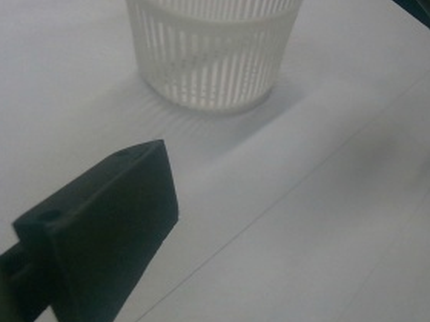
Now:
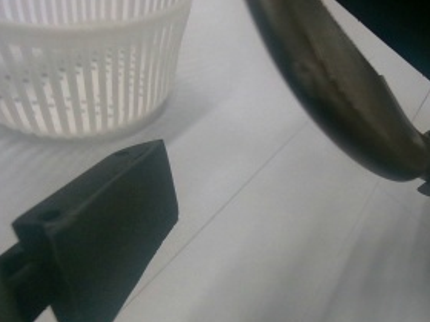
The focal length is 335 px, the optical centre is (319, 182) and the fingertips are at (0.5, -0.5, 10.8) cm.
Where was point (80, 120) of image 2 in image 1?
[208, 98]
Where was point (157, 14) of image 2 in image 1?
[267, 17]
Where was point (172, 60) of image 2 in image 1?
[276, 58]
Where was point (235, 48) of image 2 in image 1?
[324, 52]
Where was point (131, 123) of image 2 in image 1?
[242, 105]
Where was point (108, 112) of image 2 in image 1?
[228, 95]
